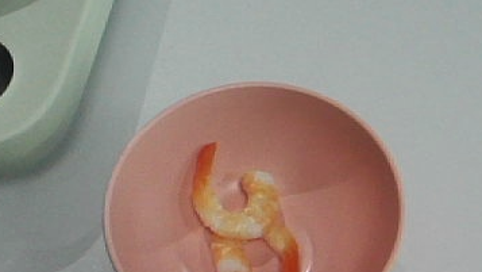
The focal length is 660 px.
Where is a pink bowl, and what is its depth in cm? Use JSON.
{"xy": [331, 167], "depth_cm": 33.8}
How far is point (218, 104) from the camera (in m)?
0.329
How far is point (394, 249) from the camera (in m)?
0.282
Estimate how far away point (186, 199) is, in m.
0.340
